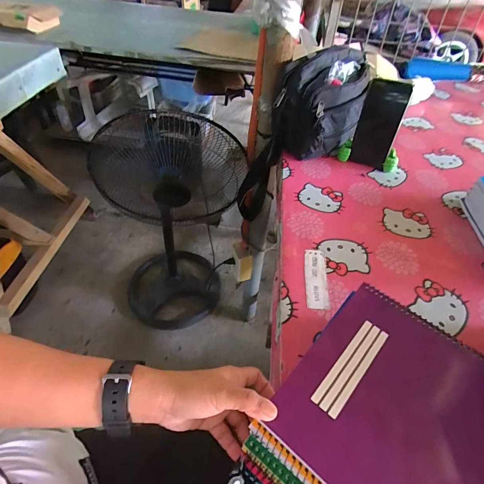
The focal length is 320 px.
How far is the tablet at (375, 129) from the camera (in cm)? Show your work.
Edge pixels: (390, 80), (358, 163)
True size ≈ 17.5 cm
Apparent size = √((390 − 358)² + (163 − 80)²) = 89 px
Distance from the camera = focal length × true size / apparent size = 320 × 17.5 / 89 = 62.9 cm
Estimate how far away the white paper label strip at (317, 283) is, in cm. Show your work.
Edge pixels: (314, 249), (318, 310)
True size ≈ 9.0 cm
Apparent size = √((318 − 314)² + (310 − 249)²) = 61 px
Distance from the camera = focal length × true size / apparent size = 320 × 9.0 / 61 = 47.2 cm
